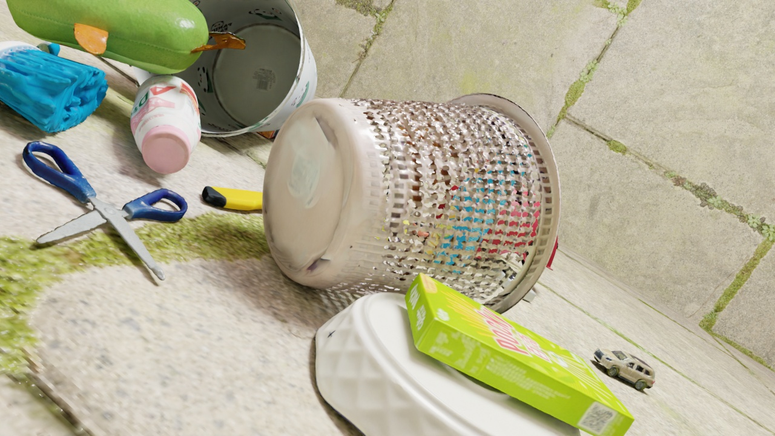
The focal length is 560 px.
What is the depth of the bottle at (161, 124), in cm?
56.4
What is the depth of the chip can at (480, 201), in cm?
78.2
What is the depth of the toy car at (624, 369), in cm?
76.4
